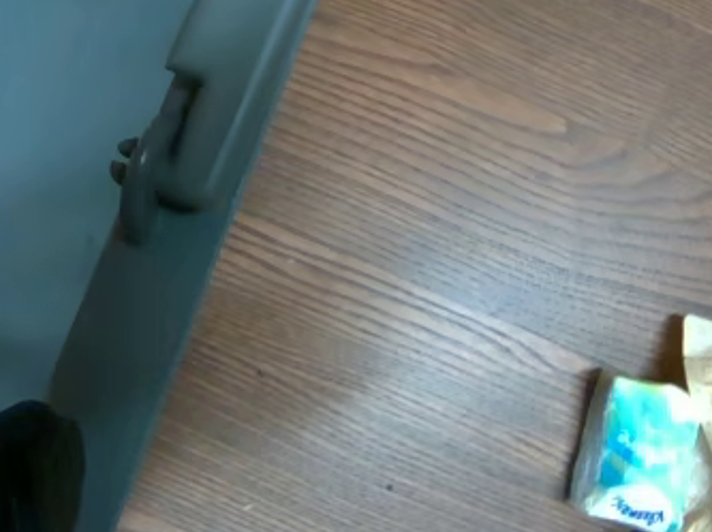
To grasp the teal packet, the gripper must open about 5.6 cm.
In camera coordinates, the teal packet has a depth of 35.0 cm.
